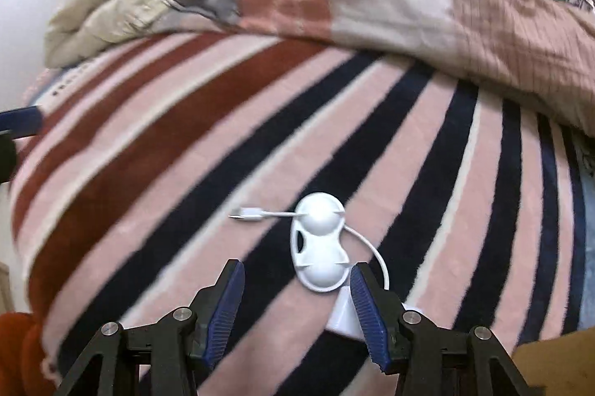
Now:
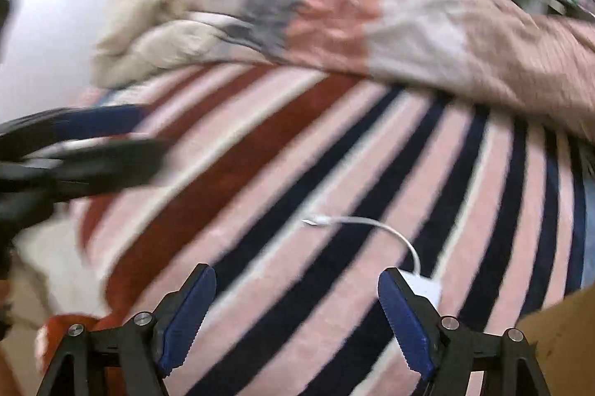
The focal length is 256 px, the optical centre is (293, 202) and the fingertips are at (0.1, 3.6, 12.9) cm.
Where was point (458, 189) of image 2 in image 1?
[443, 177]
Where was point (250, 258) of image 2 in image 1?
[162, 265]
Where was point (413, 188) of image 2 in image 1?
[386, 174]
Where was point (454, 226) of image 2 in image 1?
[437, 226]
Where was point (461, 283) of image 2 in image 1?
[447, 302]
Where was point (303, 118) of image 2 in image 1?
[246, 86]
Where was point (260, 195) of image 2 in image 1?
[181, 181]
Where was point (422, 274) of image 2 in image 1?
[394, 290]
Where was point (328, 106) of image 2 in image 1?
[280, 74]
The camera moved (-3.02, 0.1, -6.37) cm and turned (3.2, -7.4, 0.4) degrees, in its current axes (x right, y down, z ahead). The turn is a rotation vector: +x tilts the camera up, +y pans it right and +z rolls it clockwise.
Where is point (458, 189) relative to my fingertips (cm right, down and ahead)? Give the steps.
In image 1: (443, 177)
Lens distortion: too large to triangulate
Depth by eye ≈ 23.0 cm
Right of the camera ≈ 17.5 cm
Down from the camera ≈ -1.4 cm
From the fingertips = (right, down, depth) - fingertips = (17.5, -1.4, 23.0) - (0.1, 3.6, 12.9) = (17.4, -5.0, 10.1) cm
Between the fingers? no
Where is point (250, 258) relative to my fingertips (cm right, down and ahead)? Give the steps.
In image 1: (162, 265)
Lens distortion: too large to triangulate
Depth by eye ≈ 22.6 cm
Right of the camera ≈ -4.0 cm
Down from the camera ≈ 5.2 cm
From the fingertips = (right, down, depth) - fingertips = (-4.0, 5.2, 22.6) - (0.1, 3.6, 12.9) = (-4.1, 1.6, 9.7) cm
Between the fingers? no
